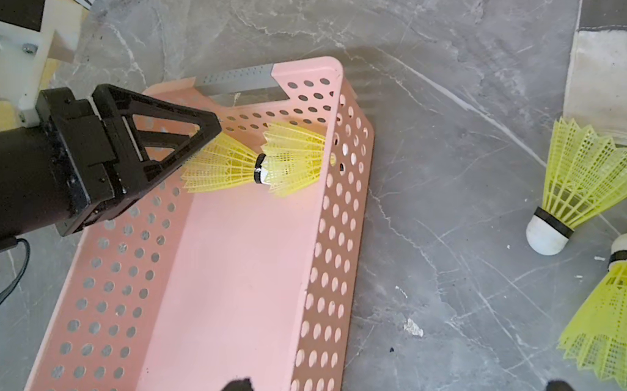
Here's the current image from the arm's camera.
- which one closer to camera, the spot at 518,305 or the spot at 108,307?
- the spot at 518,305
- Is the distance from the camera to the spot at 8,348 smaller than the distance from the camera to the spot at 577,248?
- no
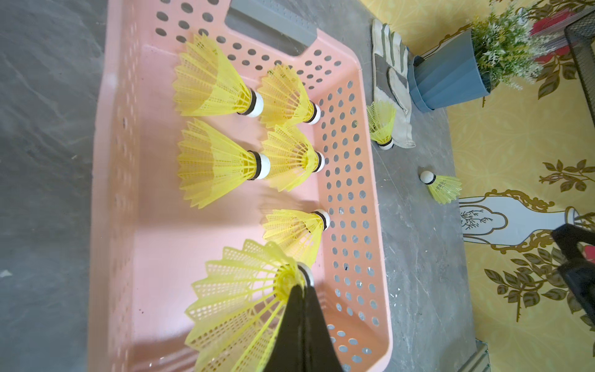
- which one closer to camera, the spot at 280,281 or the spot at 313,187?
- the spot at 280,281
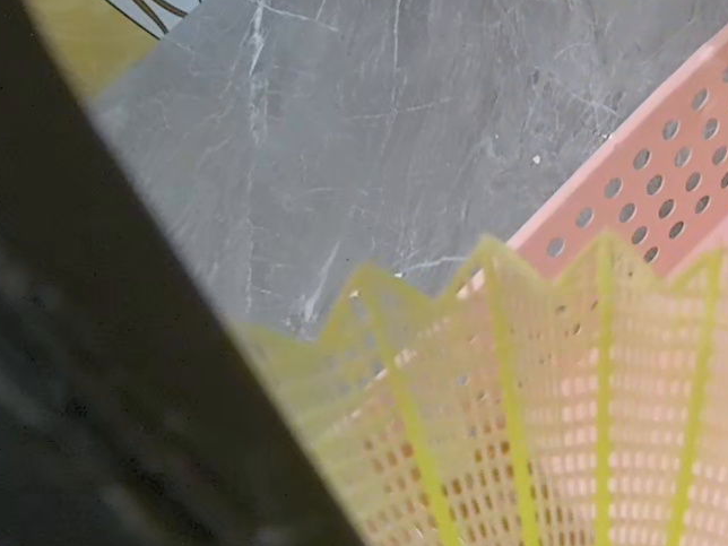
- which one closer to camera, the spot at 625,20 or the spot at 371,52?
- the spot at 625,20
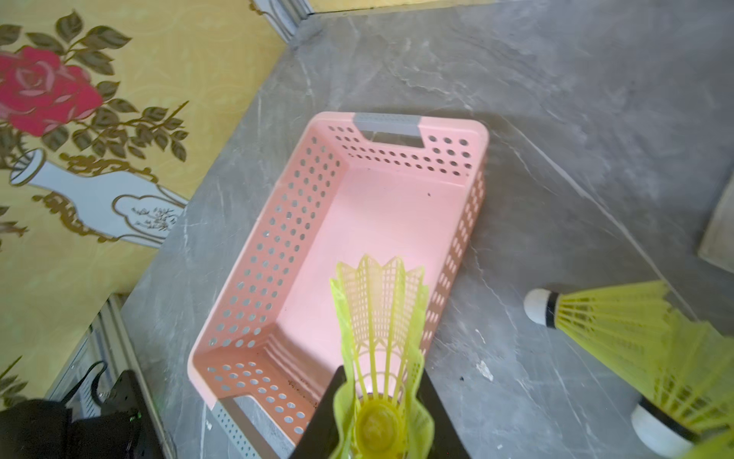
- which one closer to camera, the spot at 402,110 or the spot at 621,160?
- the spot at 621,160
